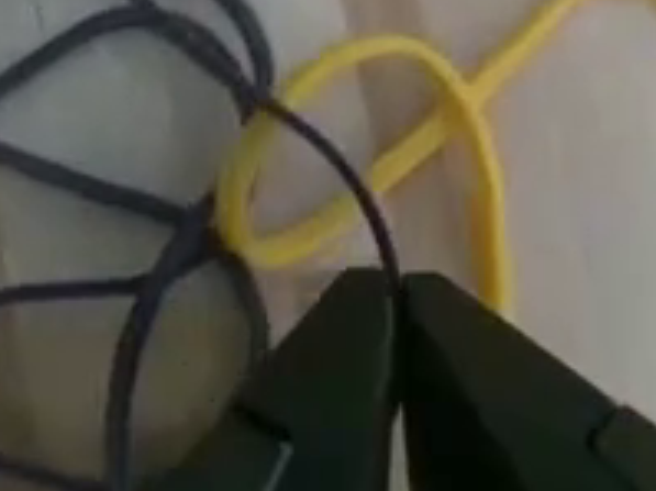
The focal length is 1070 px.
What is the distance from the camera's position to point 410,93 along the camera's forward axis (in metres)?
0.13

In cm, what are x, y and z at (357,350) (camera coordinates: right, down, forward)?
(0.2, 0.8, 8.6)

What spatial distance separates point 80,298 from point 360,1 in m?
0.05

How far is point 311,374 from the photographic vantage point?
0.267ft

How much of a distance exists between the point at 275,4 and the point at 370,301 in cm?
4.4

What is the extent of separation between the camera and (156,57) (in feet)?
0.39

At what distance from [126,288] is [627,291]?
2.45 inches

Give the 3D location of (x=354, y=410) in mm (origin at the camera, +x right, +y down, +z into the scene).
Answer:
(2, 11, 76)

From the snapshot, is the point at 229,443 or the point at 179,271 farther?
the point at 179,271

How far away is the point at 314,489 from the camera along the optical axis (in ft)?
0.21

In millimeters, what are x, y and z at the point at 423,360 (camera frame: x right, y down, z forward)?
(8, 10, 93)

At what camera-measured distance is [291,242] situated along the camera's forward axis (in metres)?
0.12

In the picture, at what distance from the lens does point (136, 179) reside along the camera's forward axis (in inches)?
4.67

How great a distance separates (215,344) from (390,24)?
0.04m

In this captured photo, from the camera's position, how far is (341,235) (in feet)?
0.41

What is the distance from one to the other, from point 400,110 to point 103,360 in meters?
0.04

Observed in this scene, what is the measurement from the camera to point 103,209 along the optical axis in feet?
0.39

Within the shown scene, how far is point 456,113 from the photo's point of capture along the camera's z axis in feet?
0.43

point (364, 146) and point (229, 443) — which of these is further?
point (364, 146)
